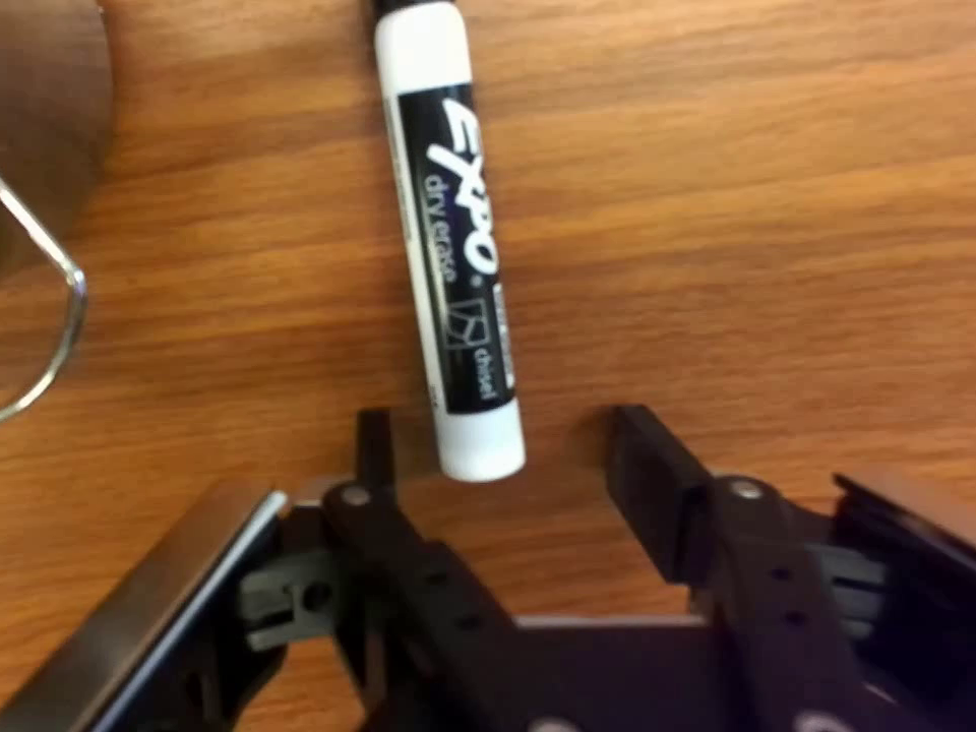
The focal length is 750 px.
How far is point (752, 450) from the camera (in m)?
0.177
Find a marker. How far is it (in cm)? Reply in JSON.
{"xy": [458, 255], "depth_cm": 15.3}
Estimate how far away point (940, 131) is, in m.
0.157
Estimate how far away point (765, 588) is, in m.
0.092
